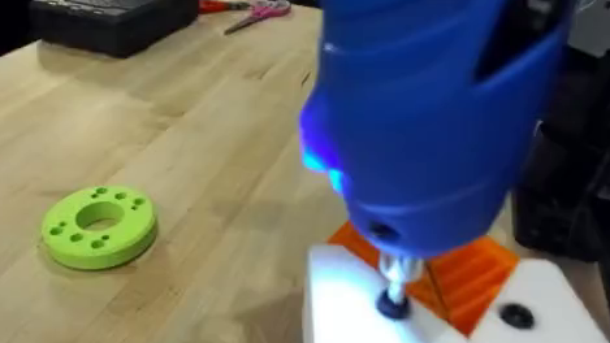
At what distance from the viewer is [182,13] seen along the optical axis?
81.6 cm

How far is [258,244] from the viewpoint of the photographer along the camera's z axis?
0.402 m

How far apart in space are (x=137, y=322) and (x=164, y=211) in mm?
124

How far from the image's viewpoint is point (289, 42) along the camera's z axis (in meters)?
0.804

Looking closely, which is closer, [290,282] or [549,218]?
[290,282]

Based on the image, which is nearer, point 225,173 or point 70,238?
point 70,238

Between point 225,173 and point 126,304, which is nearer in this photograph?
point 126,304

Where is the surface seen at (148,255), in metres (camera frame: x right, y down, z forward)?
(-0.128, 0.069, 0.381)

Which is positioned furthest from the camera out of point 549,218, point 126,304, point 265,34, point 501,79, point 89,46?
point 265,34

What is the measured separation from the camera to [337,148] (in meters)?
0.116

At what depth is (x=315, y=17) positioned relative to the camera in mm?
927

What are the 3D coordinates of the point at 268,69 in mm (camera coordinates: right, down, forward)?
(-54, -151, 707)

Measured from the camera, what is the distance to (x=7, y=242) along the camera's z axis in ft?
1.245

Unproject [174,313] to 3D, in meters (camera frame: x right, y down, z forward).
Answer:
(-0.094, 0.103, 0.336)

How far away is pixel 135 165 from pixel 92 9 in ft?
1.095

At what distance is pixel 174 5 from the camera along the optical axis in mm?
786

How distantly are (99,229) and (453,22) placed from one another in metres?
0.372

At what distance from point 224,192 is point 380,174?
1.170 feet

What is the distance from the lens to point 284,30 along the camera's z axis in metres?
0.850

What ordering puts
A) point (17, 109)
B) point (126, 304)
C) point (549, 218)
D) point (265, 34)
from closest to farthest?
point (126, 304)
point (549, 218)
point (17, 109)
point (265, 34)

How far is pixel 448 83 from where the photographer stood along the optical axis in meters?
0.099

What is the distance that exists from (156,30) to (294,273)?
21.00 inches

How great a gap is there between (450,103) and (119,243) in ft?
1.057
